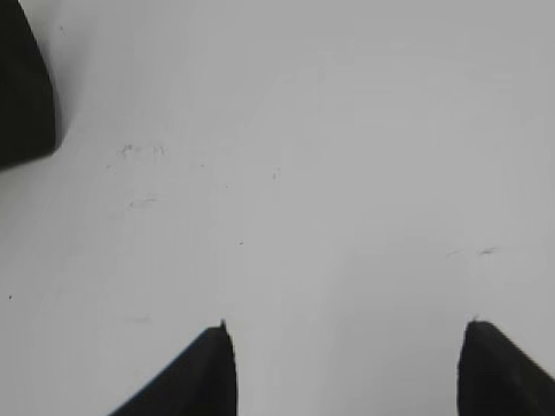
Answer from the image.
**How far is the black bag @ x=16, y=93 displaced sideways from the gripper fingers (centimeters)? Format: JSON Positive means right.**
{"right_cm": -22.7}

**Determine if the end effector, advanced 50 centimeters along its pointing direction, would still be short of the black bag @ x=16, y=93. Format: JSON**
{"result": false}

